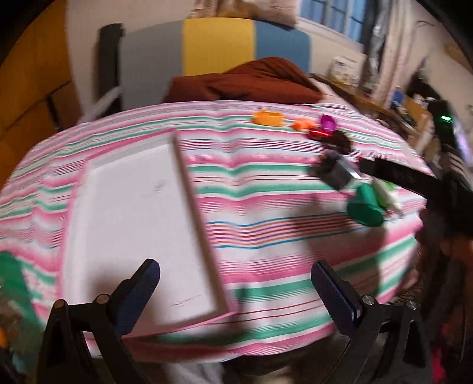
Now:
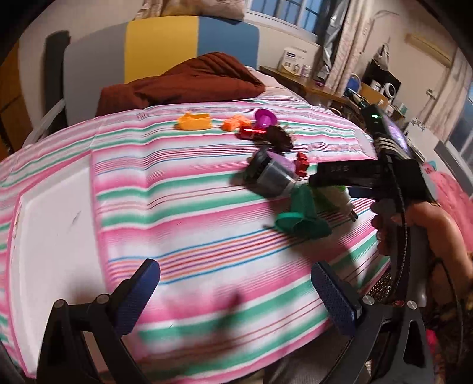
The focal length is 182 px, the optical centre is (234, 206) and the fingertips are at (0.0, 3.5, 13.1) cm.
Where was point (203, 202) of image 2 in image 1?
[285, 185]
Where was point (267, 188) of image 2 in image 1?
[338, 181]
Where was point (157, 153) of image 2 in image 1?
[238, 140]
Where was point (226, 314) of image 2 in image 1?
[306, 277]
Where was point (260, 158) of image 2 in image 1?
[332, 156]
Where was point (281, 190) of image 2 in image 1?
[348, 184]
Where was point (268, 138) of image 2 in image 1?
[332, 141]
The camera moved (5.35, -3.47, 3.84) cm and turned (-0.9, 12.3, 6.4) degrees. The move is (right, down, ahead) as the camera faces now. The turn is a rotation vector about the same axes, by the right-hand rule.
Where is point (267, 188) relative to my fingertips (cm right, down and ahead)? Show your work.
In image 1: (338, 181)
Lens distortion: too large to triangulate
Estimated depth ≈ 23.9 cm
Right of the camera ≈ 4.5 cm
Down from the camera ≈ -2.5 cm
Offset = (right, down, depth) − fingertips = (4.5, -2.5, 23.9) − (0.0, 3.5, 13.1) = (4.5, -6.0, 10.8) cm
Between the fingers? no
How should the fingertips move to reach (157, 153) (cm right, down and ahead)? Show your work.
In image 1: (238, 140)
Lens distortion: too large to triangulate
Estimated depth ≈ 27.2 cm
Right of the camera ≈ -12.7 cm
Down from the camera ≈ -8.8 cm
Offset = (right, down, depth) − fingertips = (-12.7, -8.8, 27.2) − (0.0, 3.5, 13.1) = (-12.7, -12.3, 14.1) cm
Between the fingers? no
